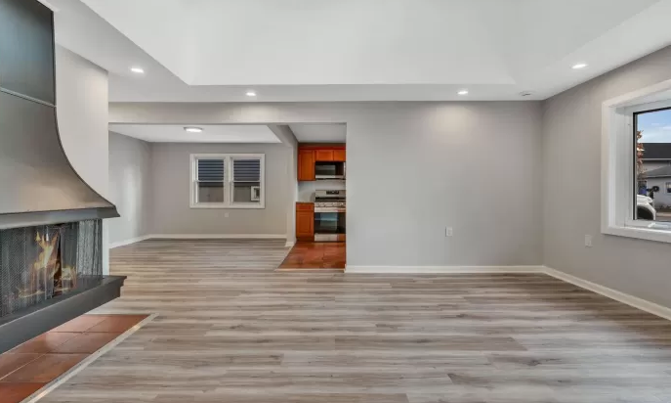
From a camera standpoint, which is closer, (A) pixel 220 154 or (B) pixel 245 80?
(B) pixel 245 80

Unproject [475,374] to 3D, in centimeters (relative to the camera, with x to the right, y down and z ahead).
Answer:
(82, 101, 203)

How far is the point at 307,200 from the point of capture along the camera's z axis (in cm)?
801

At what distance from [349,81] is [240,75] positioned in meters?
1.13

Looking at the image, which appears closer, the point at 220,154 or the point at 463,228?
the point at 463,228

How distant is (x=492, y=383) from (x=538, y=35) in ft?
9.56

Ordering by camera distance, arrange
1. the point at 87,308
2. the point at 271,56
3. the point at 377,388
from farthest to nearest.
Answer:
the point at 271,56 → the point at 87,308 → the point at 377,388

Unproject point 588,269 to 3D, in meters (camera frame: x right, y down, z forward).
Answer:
(2.75, 0.74, 3.77)

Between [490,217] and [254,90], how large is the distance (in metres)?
3.33

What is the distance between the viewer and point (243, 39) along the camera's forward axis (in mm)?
3314

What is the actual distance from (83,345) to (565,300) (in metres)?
4.10

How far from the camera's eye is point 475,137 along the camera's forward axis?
4.44 meters

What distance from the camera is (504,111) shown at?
175 inches

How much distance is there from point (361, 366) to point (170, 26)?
3076 millimetres

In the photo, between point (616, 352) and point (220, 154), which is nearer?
point (616, 352)

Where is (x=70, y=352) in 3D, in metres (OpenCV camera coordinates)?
(-1.78, 1.01, 2.29)

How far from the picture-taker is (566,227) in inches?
160

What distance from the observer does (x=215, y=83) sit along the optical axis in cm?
353

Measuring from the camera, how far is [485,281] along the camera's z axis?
13.4ft

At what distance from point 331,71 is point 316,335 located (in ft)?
8.22

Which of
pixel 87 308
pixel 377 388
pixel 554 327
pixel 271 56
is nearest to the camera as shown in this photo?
pixel 377 388

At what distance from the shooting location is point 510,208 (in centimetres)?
447

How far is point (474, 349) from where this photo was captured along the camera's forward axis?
7.65 ft
